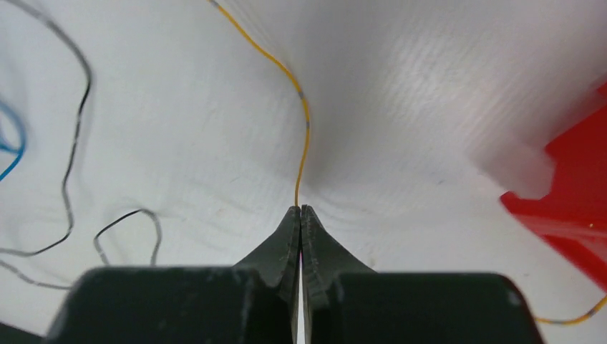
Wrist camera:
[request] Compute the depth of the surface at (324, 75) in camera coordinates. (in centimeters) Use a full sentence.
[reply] From where the picture was taken, the surface at (324, 75) is about 13.3 centimeters away.
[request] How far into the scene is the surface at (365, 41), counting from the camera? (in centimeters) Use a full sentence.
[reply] The surface at (365, 41) is at a depth of 12.4 centimeters.
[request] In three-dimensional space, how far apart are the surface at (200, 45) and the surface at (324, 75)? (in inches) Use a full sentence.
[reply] distance from the surface at (200, 45) to the surface at (324, 75) is roughly 2.2 inches
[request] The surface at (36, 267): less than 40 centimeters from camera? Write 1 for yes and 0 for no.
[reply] 1
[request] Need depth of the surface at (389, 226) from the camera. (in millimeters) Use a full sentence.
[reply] The surface at (389, 226) appears at a camera distance of 169 millimeters.
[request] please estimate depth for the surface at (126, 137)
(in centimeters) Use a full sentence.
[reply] Seen from the camera, the surface at (126, 137) lies at a depth of 16.2 centimeters.
